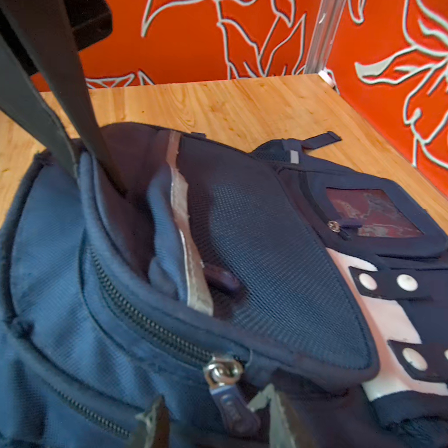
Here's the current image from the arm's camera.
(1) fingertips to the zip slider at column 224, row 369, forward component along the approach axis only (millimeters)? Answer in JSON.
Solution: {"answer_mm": 7}
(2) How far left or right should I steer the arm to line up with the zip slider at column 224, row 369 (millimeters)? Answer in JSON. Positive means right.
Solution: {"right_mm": 3}
